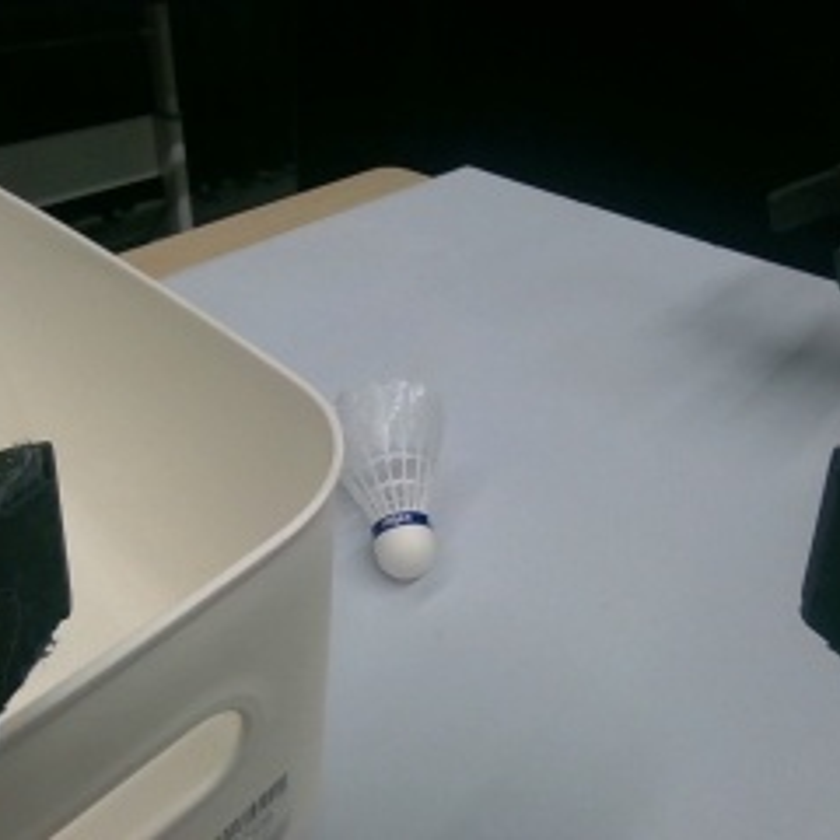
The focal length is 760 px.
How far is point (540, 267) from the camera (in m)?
0.577
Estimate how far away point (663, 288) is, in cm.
55.5
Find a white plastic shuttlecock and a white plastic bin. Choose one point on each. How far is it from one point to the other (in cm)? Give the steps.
White plastic shuttlecock: at (390, 411), depth ≈ 33.0 cm
White plastic bin: at (8, 341), depth ≈ 31.4 cm
Difference across the image ≈ 16.2 cm
Depth difference = 33.0 - 31.4 = 1.6 cm
Distance = √(difference across the image² + depth difference²) = √(16.2² + 1.6²) = 16.3 cm
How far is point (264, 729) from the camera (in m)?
0.166
